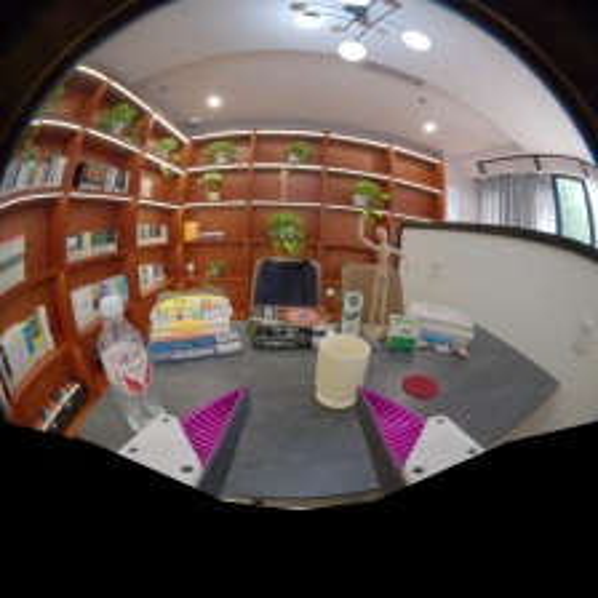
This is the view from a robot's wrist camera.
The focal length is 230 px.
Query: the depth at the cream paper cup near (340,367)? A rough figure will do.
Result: 0.35 metres.
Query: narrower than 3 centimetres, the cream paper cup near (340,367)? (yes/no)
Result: No.
